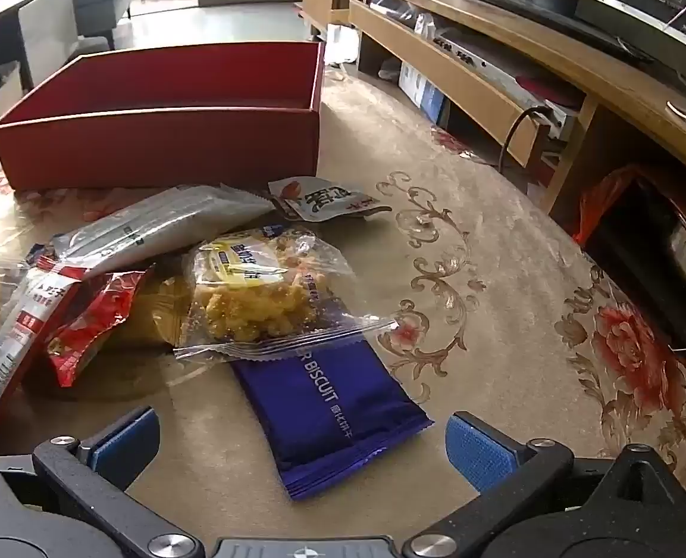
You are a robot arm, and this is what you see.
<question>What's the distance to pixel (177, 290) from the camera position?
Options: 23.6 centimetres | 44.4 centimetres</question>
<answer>23.6 centimetres</answer>
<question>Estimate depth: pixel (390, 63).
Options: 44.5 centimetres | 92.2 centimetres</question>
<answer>92.2 centimetres</answer>
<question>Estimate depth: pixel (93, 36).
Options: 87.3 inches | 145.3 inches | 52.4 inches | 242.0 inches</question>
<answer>52.4 inches</answer>
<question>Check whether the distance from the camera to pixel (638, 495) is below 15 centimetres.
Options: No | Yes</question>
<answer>Yes</answer>
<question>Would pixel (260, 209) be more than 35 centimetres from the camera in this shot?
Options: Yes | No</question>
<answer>No</answer>
